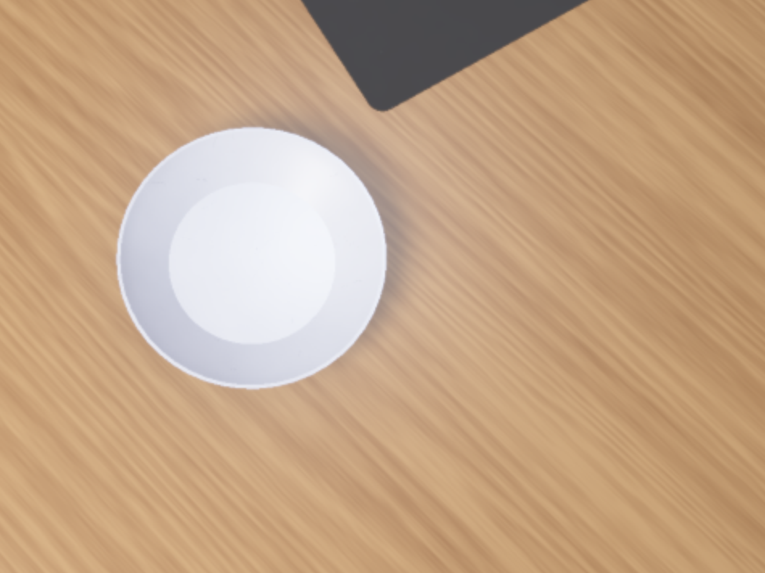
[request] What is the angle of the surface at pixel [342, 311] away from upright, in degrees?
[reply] roughly 57 deg
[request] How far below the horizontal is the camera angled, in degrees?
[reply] roughly 76 deg
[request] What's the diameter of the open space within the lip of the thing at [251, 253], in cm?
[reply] roughly 13 cm
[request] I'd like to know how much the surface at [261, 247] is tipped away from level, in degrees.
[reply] roughly 0 deg
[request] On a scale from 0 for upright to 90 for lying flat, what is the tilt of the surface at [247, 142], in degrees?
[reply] roughly 52 deg
